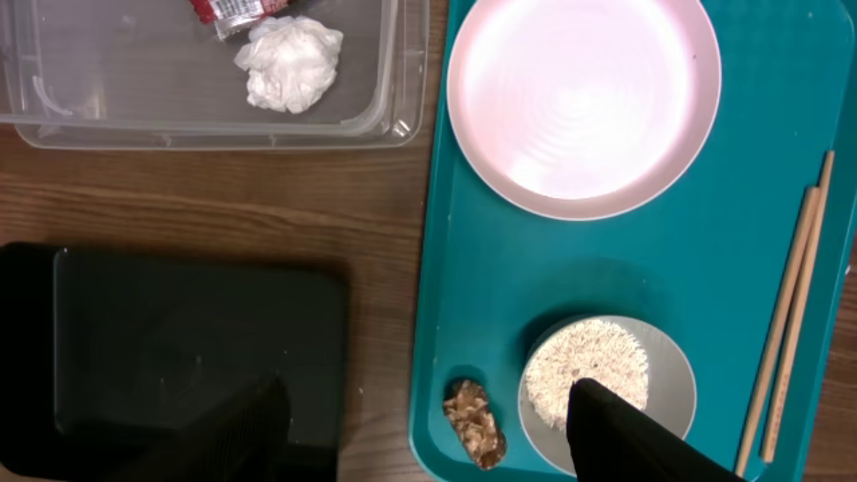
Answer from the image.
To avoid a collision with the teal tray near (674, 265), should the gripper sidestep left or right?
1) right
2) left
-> 2)
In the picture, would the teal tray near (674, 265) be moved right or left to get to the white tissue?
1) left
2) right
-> 1)
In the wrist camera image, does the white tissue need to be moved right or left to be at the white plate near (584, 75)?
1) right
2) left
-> 1)
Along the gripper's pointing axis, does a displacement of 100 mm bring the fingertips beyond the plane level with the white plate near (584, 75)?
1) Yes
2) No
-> 2)
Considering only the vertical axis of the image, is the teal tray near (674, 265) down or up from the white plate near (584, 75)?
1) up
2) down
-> 2)
